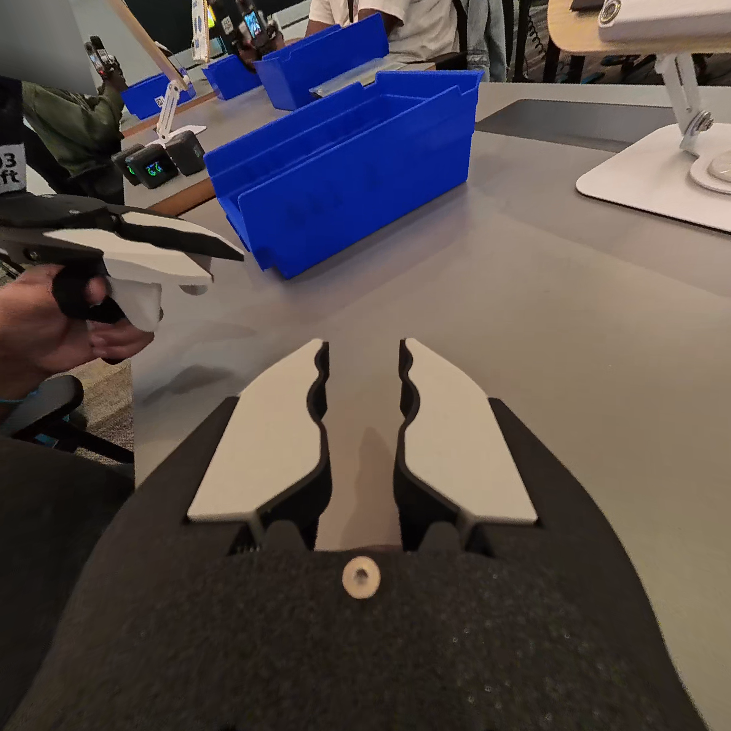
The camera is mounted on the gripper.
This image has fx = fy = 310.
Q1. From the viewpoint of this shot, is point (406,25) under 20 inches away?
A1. No.

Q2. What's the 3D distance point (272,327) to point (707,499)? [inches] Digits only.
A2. 12.8

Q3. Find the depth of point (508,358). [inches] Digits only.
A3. 8.7

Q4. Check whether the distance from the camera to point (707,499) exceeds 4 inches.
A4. Yes.

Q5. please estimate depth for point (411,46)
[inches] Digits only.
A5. 39.5

